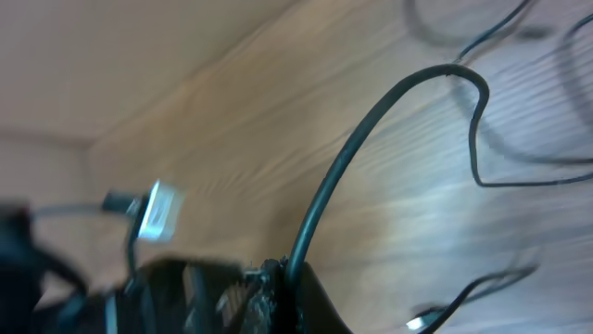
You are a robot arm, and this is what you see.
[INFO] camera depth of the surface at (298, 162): 50.7 cm
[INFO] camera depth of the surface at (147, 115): 75.5 cm
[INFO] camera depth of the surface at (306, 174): 49.8 cm
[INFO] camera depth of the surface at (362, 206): 44.4 cm
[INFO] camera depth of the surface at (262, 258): 53.8 cm
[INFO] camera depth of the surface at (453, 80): 38.7 cm
